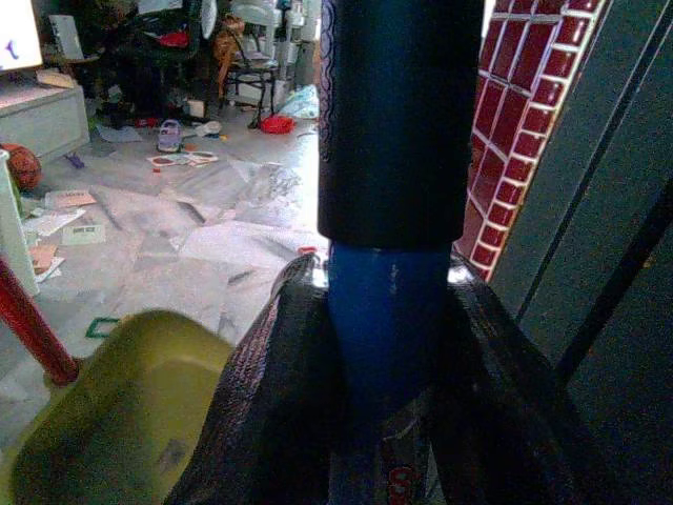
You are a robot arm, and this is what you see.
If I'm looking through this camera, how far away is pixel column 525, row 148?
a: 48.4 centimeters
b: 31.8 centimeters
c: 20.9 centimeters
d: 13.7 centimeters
b
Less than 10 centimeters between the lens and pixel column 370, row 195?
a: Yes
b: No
a
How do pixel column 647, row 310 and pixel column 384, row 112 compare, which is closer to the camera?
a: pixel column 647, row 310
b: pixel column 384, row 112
b
